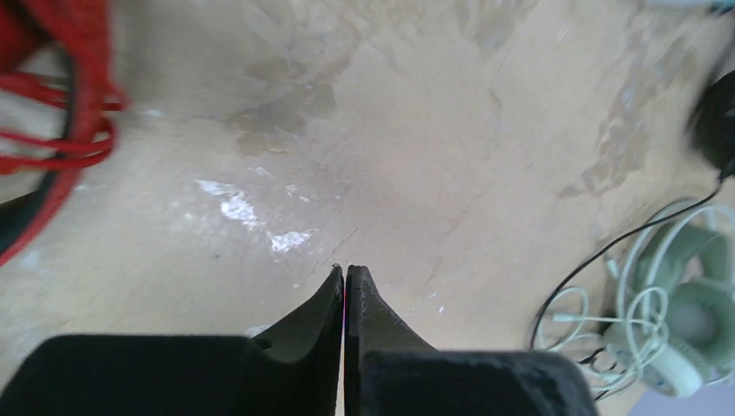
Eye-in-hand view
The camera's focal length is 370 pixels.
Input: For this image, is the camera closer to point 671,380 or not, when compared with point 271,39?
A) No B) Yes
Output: A)
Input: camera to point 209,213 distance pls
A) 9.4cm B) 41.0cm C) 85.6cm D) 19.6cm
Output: D)
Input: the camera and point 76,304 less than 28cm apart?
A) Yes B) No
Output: A)
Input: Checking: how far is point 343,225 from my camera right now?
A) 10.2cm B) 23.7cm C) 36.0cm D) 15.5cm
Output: B)
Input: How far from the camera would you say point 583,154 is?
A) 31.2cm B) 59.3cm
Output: A)
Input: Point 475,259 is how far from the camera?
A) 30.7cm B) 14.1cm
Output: A)
